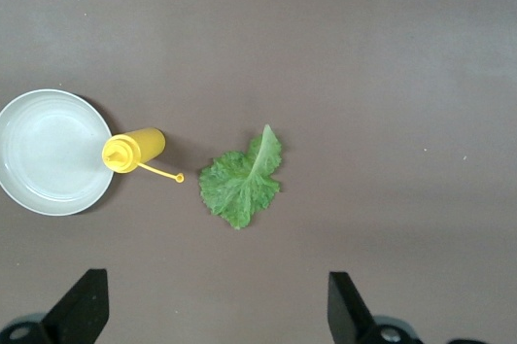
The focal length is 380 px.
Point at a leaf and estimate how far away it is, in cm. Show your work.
Pixel: (238, 188)
Edges: (208, 207), (281, 158)
Size in pixels = √((281 − 208)² + (207 − 158)²) = 88 px
True size ≈ 14.0 cm
Depth = focal length × true size ÷ size in pixels = 380 × 14.0 ÷ 88 = 60.5 cm
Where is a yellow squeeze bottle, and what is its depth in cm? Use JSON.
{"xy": [125, 152], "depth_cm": 44.6}
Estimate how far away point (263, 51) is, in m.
0.58
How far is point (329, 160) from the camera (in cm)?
59.7
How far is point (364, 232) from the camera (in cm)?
61.0
